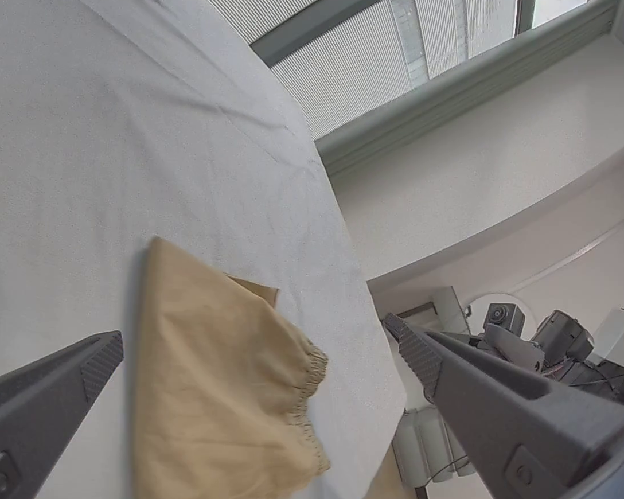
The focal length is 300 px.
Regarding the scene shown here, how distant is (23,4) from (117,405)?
0.395 m

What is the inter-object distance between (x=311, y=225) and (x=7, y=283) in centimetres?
67.7

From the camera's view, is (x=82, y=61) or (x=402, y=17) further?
(x=402, y=17)

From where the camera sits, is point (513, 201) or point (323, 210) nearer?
point (323, 210)

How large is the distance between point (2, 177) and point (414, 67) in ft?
6.162

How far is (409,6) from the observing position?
1107 millimetres

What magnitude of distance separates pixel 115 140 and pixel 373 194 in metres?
1.889

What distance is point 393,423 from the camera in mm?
825

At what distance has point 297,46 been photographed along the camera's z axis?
1.124 meters

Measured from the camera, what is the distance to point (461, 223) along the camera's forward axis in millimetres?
1838

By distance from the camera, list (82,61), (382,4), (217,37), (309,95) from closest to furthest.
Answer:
(82,61)
(217,37)
(382,4)
(309,95)

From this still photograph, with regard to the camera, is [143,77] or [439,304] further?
[439,304]

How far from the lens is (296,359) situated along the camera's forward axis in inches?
13.64

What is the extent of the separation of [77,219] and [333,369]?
0.496 meters

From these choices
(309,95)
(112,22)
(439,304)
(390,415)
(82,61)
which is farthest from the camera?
(439,304)

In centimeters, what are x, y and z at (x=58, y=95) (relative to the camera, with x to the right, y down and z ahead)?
(-23.6, -13.6, 18.8)

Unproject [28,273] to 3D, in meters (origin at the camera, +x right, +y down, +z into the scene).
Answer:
(-0.189, 0.027, 0.149)

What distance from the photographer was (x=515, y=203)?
1.728 m

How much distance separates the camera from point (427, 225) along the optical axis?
190.6 centimetres

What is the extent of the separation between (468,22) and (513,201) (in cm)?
109.9

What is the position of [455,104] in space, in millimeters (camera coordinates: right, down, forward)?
(959, -878, 1709)

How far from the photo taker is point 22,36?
14.6cm

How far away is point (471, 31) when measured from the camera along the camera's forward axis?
4.427 ft
